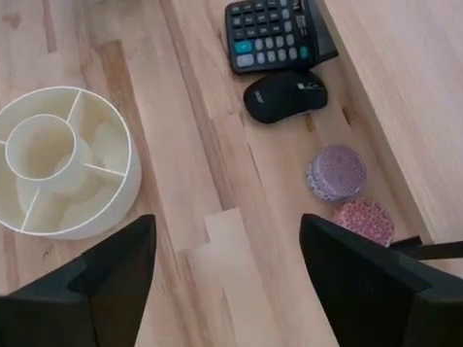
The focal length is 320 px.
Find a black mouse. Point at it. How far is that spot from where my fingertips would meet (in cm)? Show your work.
Where the fingertips would meet: at (231, 229), depth ~ 10.9 cm
Black mouse: at (282, 97), depth ~ 39.8 cm
Forward = object depth - fingertip depth = 39.8 - 10.9 = 28.9 cm
Right of the fingertips ~ 9.3 cm
Down from the fingertips ~ -11.7 cm
Total distance = sqrt(forward**2 + right**2 + down**2) = sqrt(28.9**2 + 9.3**2 + (-11.7)**2) = 32.5 cm
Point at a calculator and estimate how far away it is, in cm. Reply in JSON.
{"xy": [275, 35], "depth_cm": 43.4}
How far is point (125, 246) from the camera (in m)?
0.079
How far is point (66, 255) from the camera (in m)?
0.362
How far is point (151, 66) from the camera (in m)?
0.441
